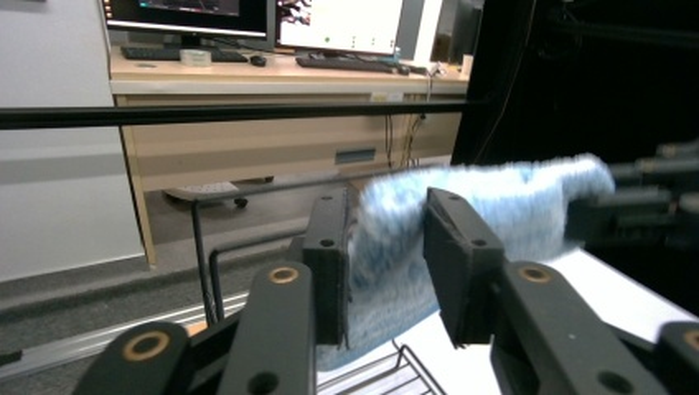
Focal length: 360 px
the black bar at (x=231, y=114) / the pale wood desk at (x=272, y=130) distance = 462 millimeters
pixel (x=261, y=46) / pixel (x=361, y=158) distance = 705 millimeters
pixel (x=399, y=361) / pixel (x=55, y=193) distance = 1215 millimeters
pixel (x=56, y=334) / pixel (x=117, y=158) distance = 572 millimeters
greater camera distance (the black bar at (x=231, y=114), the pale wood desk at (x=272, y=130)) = The pale wood desk
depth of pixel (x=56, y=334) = 1090 millimeters
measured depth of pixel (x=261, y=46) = 1671 millimeters
